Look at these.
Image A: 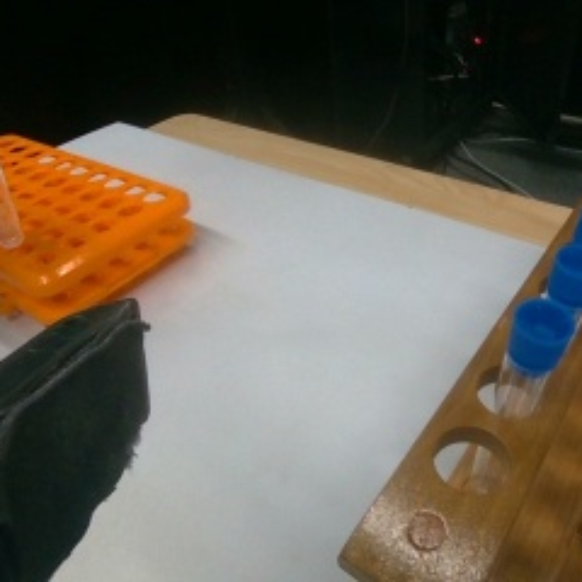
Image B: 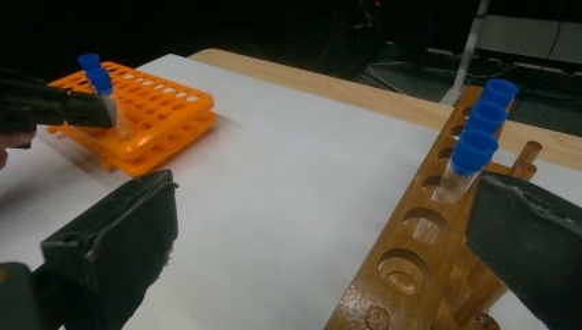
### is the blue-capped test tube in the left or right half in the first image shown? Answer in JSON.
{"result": "left"}

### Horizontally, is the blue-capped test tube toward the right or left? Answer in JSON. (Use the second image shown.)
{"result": "left"}

